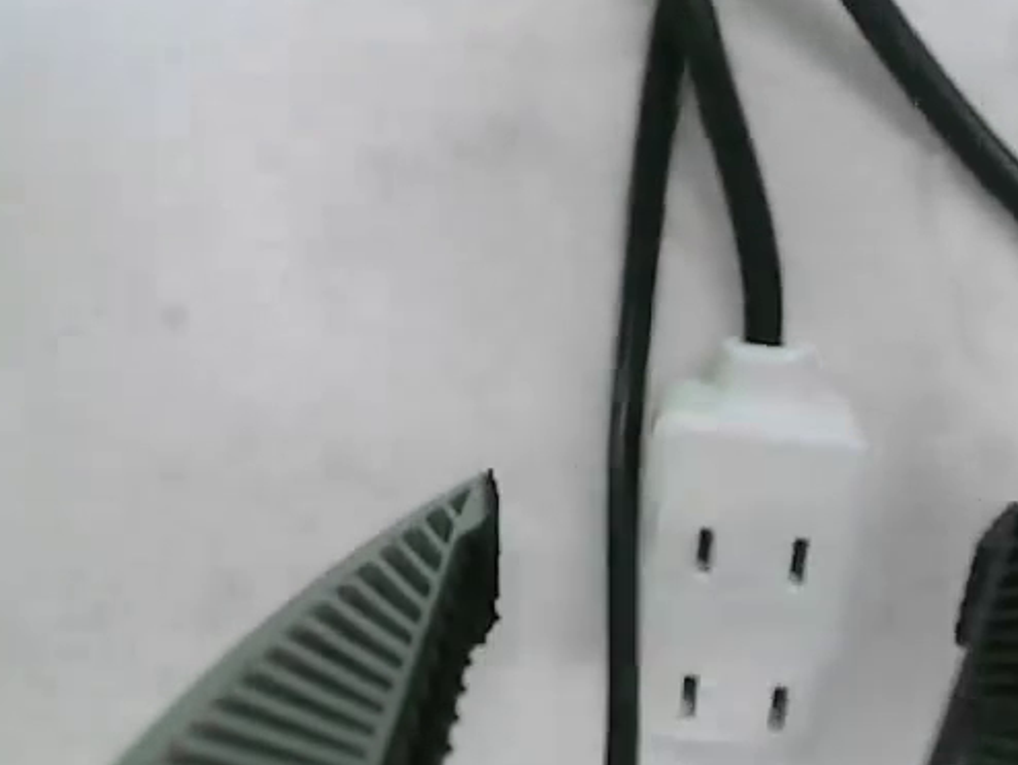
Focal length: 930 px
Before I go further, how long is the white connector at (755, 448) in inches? 2.4
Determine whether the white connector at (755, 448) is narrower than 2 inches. yes
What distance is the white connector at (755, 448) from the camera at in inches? 4.9
